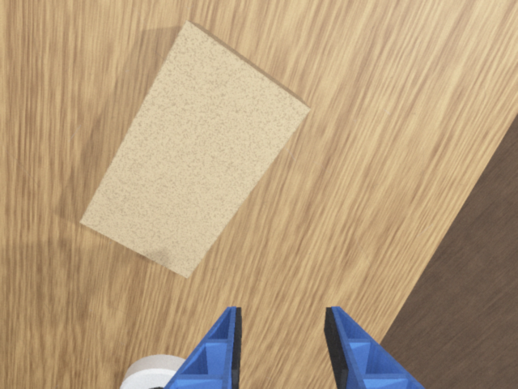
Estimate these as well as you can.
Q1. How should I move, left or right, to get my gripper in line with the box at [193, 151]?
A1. Left

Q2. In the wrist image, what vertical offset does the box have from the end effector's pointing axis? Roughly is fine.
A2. 38 mm up

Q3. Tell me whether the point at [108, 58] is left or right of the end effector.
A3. Left

